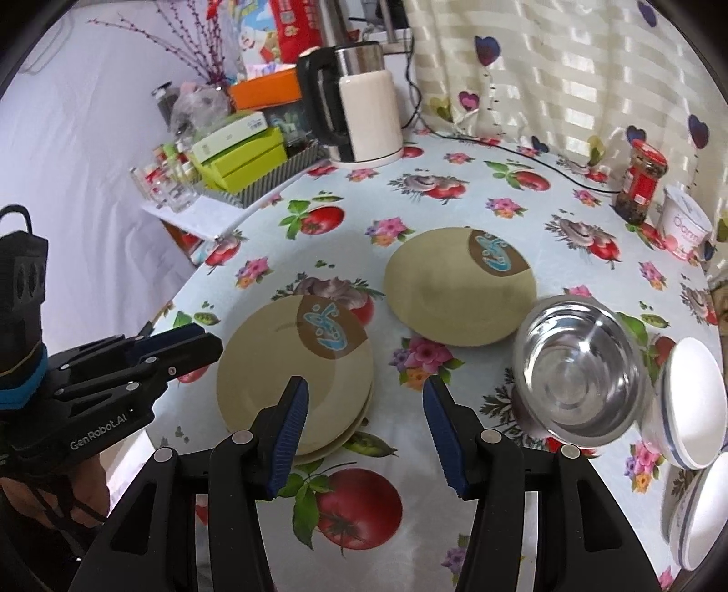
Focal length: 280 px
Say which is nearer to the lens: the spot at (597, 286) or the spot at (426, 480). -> spot at (426, 480)
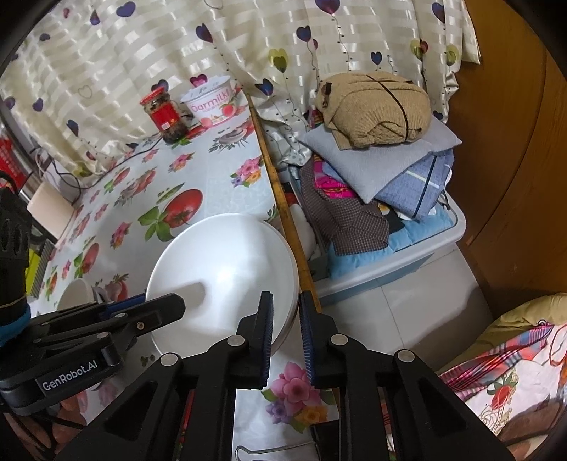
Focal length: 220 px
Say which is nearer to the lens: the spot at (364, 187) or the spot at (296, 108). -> spot at (364, 187)
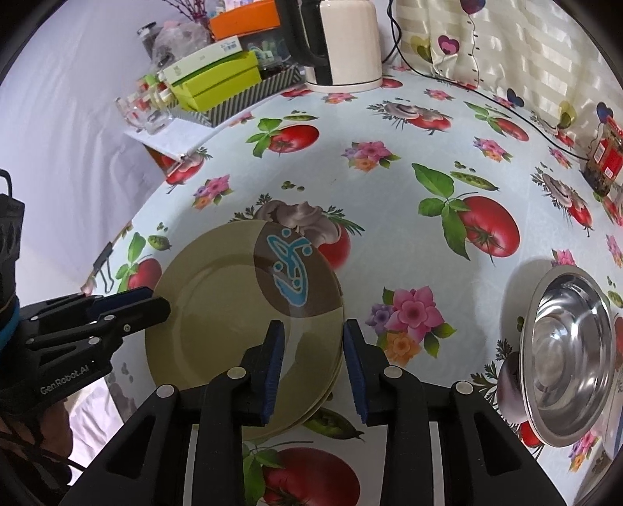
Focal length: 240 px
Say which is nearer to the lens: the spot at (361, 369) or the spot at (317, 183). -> spot at (361, 369)
